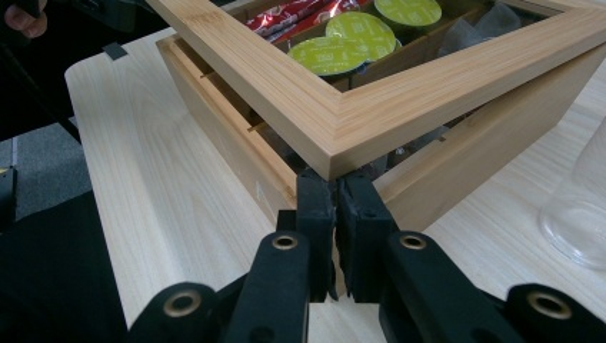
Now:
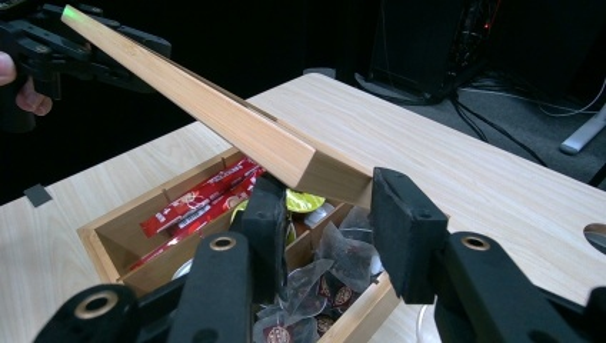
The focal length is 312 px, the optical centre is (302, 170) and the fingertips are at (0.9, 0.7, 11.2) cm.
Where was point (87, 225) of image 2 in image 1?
[165, 39]
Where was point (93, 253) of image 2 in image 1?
[174, 58]
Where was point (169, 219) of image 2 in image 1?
[254, 29]
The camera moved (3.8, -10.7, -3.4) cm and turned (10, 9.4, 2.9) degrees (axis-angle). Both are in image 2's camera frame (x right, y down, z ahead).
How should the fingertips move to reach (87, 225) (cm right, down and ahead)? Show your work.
Match in image 1: (165, 39)
Lens distortion: small
Corrected for the turn = (165, 39) rotated by (-10, -9.4, -2.9) degrees = (103, 99)
Disparity in y = 99 − 225 = -126 px
Pixels from centre = 99 − 170 = -71 px
Depth = (focal length × move down − pixels from centre × move ahead) ÷ disparity = (312 × (-10.7) − (-71) × (-3.4)) ÷ (-126) = (-3338.4 − 241.4) ÷ (-126) = -3579.8 ÷ (-126) = 28.4 cm
Right of the camera ≈ -19.8 cm
Down from the camera ≈ 5.0 cm
Offset = (right, down, depth) − fingertips = (-19.8, 5.0, 28.4) − (0.9, 0.7, 11.2) = (-20.7, 4.3, 17.2) cm
Between the fingers? no
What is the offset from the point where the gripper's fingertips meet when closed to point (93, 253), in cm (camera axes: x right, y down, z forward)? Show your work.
Match in image 1: (174, 58)
Lens distortion: small
Corrected for the turn = (174, 58) rotated by (-10, -9.4, -2.9) degrees = (112, 118)
Disparity in y = 118 − 253 = -135 px
Pixels from centre = 118 − 170 = -52 px
Depth = (focal length × move down − pixels from centre × move ahead) ÷ disparity = (312 × (-10.7) − (-52) × (-3.4)) ÷ (-135) = (-3338.4 − 176.8) ÷ (-135) = -3515.2 ÷ (-135) = 26.0 cm
Right of the camera ≈ -17.6 cm
Down from the camera ≈ 7.0 cm
Offset = (right, down, depth) − fingertips = (-17.6, 7.0, 26.0) − (0.9, 0.7, 11.2) = (-18.5, 6.3, 14.8) cm
Between the fingers? no
